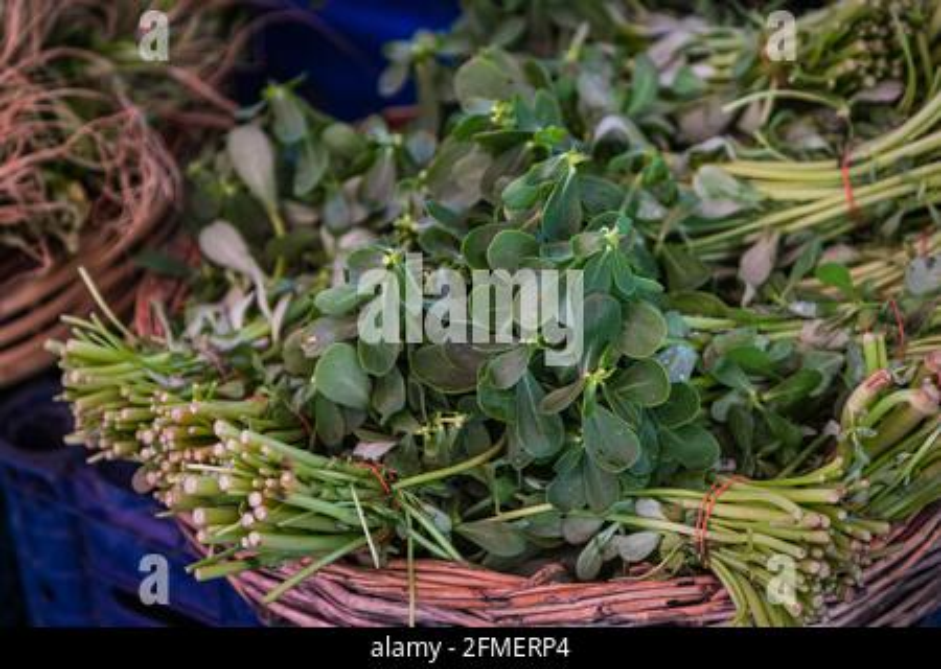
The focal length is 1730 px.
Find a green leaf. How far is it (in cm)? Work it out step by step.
Location: (536, 423)
Edge pixels: (523, 377), (546, 456)
Size in the image = sqrt((546 - 523)**2 + (456 - 377)**2) = 82 px
Real size ~ 3.5 cm
Distance = focal length * real size / size in the image = 1730 * 3.5 / 82 = 73.8 cm
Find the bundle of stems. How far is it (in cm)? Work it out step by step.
Location: (239, 465)
Edge pixels: (51, 348), (461, 557)
Size in the image = sqrt((461 - 51)**2 + (557 - 348)**2) = 460 px
Real size ~ 20.2 cm
Distance = focal length * real size / size in the image = 1730 * 20.2 / 460 = 76.0 cm
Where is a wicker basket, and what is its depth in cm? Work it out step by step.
Location: (569, 601)
Edge pixels: (249, 601), (939, 582)
Size in the image = sqrt((939 - 249)**2 + (601 - 582)**2) = 690 px
Real size ~ 30.2 cm
Distance = focal length * real size / size in the image = 1730 * 30.2 / 690 = 75.7 cm
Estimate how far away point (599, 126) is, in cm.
86.4
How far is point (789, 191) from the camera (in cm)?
85.3
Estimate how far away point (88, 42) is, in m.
0.984
